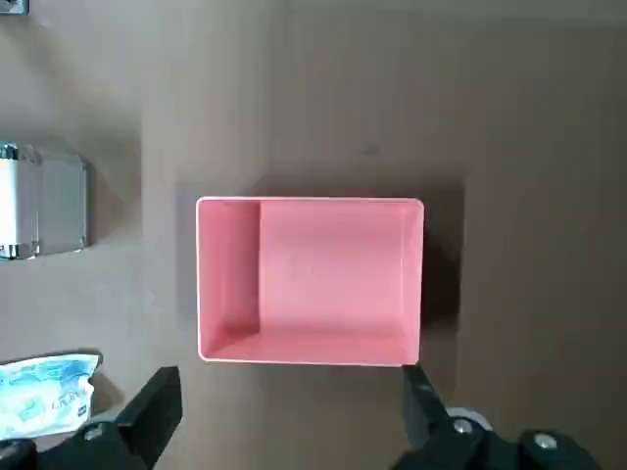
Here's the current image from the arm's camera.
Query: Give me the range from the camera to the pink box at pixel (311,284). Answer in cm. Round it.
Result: 56 cm.
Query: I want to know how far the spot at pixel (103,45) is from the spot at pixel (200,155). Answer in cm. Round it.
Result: 21 cm.
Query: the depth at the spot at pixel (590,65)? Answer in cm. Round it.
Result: 52 cm.
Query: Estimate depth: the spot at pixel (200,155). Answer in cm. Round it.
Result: 54 cm.
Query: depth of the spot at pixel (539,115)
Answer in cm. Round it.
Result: 52 cm.
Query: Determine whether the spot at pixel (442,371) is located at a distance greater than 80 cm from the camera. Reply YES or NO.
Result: NO.
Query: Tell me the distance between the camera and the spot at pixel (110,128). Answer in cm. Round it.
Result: 55 cm.
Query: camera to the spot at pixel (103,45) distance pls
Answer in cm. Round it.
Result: 54 cm.
